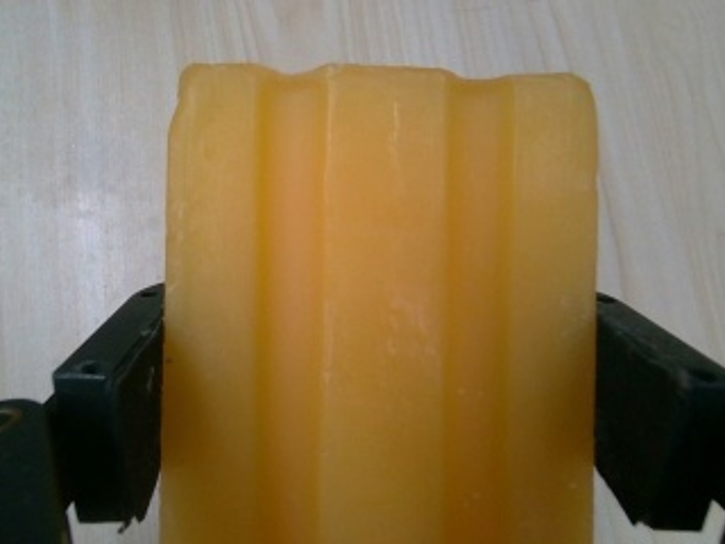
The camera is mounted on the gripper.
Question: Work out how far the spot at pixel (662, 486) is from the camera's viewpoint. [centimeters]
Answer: 7.0 cm

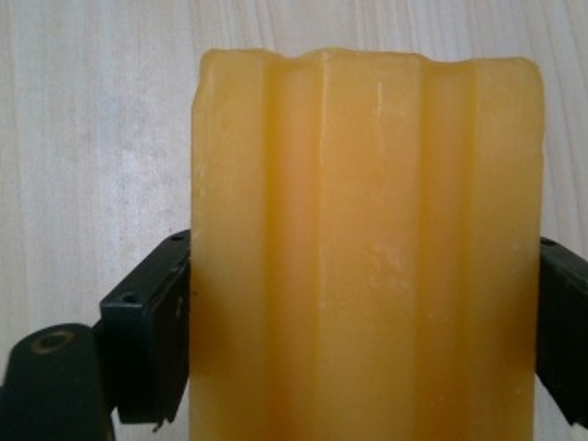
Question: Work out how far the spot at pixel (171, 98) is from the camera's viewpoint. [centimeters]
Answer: 18.6 cm

